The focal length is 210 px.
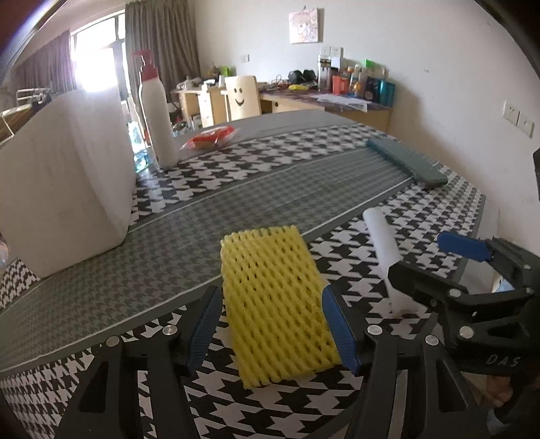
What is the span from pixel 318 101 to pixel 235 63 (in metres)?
1.865

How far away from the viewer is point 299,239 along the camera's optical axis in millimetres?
163

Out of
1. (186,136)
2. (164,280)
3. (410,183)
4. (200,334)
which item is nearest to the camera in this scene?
(200,334)

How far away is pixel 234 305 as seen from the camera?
0.127m

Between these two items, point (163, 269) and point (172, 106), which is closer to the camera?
point (163, 269)

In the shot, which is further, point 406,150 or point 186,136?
point 186,136

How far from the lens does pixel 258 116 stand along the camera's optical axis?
0.465 metres

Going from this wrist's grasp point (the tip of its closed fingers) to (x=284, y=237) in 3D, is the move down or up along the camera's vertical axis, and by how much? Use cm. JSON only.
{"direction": "up", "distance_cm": 3.3}

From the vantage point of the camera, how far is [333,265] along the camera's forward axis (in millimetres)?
155

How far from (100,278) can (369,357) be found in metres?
0.216

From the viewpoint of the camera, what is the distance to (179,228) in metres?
0.188

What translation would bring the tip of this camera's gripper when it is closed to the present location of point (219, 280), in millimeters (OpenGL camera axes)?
(-38, 2, -18)

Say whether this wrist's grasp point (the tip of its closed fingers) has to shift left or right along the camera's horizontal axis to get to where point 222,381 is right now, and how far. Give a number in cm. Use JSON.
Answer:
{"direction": "left", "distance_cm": 2.9}

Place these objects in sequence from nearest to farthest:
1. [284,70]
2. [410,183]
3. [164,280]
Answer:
[164,280] < [410,183] < [284,70]

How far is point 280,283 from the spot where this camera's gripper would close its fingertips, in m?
0.009

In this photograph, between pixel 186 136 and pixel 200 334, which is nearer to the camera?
pixel 200 334

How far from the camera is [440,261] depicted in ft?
0.491

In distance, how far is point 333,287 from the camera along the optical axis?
4.03 inches

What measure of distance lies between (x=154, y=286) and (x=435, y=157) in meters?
1.191

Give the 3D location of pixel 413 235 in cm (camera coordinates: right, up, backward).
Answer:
(14.3, 0.0, -17.4)

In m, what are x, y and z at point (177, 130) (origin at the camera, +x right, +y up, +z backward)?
(-1.095, 1.215, -2.011)

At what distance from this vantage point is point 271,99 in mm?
806

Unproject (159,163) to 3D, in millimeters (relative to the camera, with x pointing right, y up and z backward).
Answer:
(-172, 110, -273)

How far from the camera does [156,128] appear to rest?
0.233 m

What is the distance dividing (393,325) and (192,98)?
103.74 inches

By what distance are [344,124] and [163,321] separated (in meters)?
0.514

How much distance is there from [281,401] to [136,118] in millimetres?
3830
